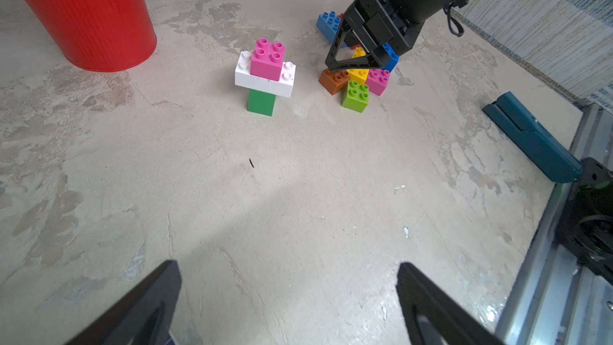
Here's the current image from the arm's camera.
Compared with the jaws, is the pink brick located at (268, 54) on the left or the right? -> Left
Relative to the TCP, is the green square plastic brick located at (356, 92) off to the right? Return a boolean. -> True
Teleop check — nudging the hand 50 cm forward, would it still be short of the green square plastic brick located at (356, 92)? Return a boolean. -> False
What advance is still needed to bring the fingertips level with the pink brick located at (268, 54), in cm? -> Approximately 19 cm
